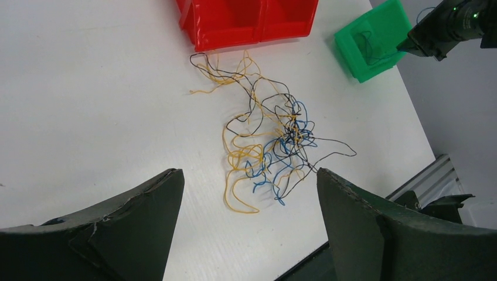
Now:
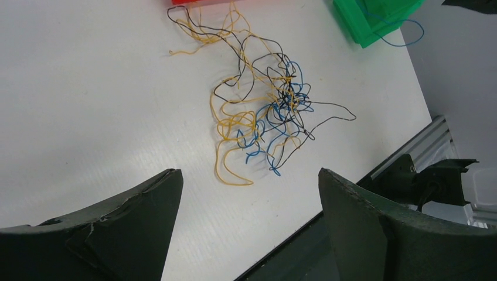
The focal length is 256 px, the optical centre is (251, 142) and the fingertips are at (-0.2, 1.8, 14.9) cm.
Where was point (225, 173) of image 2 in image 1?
[233, 200]
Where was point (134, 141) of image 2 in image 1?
[153, 167]
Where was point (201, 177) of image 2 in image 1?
[211, 203]
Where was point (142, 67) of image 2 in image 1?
[165, 103]
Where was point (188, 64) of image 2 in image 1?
[205, 101]
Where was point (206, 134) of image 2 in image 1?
[217, 164]
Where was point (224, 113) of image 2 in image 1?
[235, 145]
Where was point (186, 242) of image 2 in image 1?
[193, 264]
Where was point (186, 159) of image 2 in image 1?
[198, 186]
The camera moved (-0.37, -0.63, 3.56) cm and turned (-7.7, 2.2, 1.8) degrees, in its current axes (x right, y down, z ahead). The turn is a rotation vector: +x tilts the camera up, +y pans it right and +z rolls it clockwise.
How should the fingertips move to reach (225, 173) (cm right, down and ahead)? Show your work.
Same point in image 1: (233, 200)
Lens distortion: small
Corrected for the turn = (233, 200) rotated by (7.7, -2.2, -1.8) degrees = (225, 165)
Shift in y = 165 - 173 = -8 px, too small to triangulate
Depth ≈ 36.8 cm
Right of the camera = (x - centre x) · depth / focal length = (225 - 251) · 36.8 / 256 = -3.7 cm
Down from the camera = (y - centre y) · depth / focal length = (173 - 142) · 36.8 / 256 = 4.5 cm
From the fingertips = (right, down, depth) - fingertips = (-3.7, 4.5, 36.8) - (-0.2, 1.8, 14.9) = (-3.5, 2.7, 21.9) cm
Between the fingers? no
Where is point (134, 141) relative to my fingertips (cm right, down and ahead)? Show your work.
Same point in image 1: (153, 167)
Lens distortion: small
Corrected for the turn = (153, 167) rotated by (7.7, -2.2, -1.8) degrees = (142, 136)
Shift in x = 142 - 134 = 8 px, too small to triangulate
Depth ≈ 31.7 cm
Right of the camera = (x - centre x) · depth / focal length = (134 - 251) · 31.7 / 256 = -14.5 cm
Down from the camera = (y - centre y) · depth / focal length = (141 - 142) · 31.7 / 256 = -0.1 cm
From the fingertips = (right, down, depth) - fingertips = (-14.5, -0.1, 31.7) - (-0.2, 1.8, 14.9) = (-14.3, -1.9, 16.8) cm
Between the fingers? no
